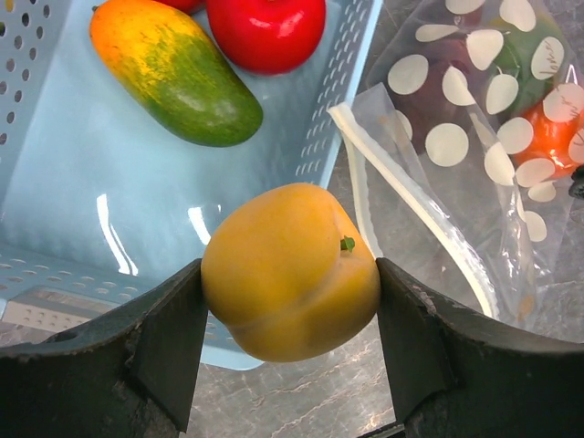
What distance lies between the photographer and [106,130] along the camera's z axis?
0.864 ft

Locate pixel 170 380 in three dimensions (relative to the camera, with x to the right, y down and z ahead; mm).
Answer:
(-34, 44, 95)

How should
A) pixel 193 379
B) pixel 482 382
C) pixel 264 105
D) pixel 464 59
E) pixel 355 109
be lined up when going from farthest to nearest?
pixel 264 105, pixel 464 59, pixel 355 109, pixel 193 379, pixel 482 382

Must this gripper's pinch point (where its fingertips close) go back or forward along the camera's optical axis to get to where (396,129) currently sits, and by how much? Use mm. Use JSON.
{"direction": "forward", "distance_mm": 80}

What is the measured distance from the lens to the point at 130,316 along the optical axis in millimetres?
87

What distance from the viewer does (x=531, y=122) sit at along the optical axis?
0.931 feet

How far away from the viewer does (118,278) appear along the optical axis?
0.263 m

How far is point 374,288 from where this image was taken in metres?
0.121

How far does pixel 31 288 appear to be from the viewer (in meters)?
0.205

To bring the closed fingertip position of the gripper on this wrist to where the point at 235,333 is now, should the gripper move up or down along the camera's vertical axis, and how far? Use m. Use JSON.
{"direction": "down", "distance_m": 0.019}

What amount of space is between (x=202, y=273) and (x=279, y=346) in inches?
1.45

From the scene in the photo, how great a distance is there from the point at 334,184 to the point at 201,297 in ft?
0.651

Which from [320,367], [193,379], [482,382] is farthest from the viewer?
[320,367]

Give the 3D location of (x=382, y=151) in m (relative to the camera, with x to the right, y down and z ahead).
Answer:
(0.051, -0.040, 0.213)

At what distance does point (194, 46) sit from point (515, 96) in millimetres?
236

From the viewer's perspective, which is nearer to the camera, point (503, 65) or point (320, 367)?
point (503, 65)

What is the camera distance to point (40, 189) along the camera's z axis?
255 mm

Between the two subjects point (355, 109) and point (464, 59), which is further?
point (464, 59)

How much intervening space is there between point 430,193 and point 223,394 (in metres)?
0.227

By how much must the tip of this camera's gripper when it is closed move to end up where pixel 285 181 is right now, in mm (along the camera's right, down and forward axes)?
(-8, -50, 145)

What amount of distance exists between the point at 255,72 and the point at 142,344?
21.2 cm

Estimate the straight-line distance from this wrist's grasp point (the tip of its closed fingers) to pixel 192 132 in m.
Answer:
0.133

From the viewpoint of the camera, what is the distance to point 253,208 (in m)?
0.123

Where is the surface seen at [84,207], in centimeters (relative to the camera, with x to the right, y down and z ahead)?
(-15.8, -0.8, 26.2)

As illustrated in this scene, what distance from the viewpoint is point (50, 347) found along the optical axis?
6.2 cm

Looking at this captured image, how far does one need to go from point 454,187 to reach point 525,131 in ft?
0.286

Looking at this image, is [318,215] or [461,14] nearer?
[318,215]
